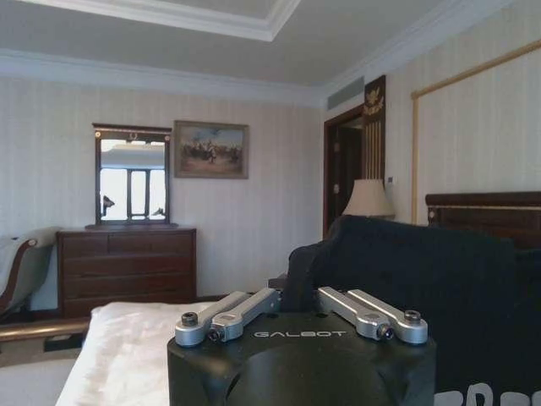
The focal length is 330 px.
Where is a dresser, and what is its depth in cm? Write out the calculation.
Position in the image: (127, 266)
Edge pixels: (58, 272), (196, 270)
Span in the image = √((196 - 58)² + (272 - 270)²) = 138 px
True span ≈ 114.8 cm
Distance = focal length · true span / span in the image = 330 · 114.8 / 138 = 274.5 cm
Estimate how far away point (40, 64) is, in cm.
308.2
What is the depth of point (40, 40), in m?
2.76
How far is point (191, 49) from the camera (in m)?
2.95
